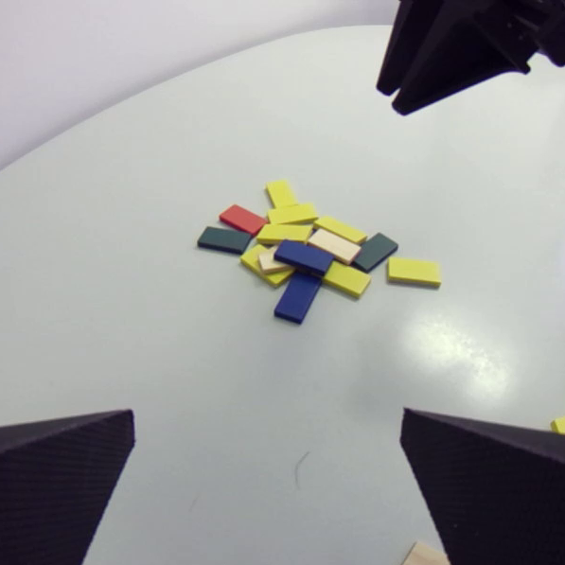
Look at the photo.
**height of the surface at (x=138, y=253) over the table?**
~0.0 centimetres.

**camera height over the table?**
~24.4 centimetres.

